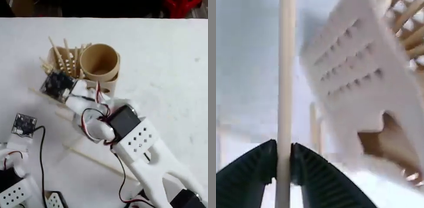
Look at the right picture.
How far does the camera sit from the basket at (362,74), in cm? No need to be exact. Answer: 18 centimetres.
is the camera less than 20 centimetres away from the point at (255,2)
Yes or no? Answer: No.
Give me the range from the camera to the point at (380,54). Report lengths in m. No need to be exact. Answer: 0.16 metres.
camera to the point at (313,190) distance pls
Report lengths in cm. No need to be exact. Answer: 10 centimetres.
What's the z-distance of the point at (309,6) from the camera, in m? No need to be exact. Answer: 0.29 metres.
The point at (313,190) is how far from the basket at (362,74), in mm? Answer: 104 millimetres.
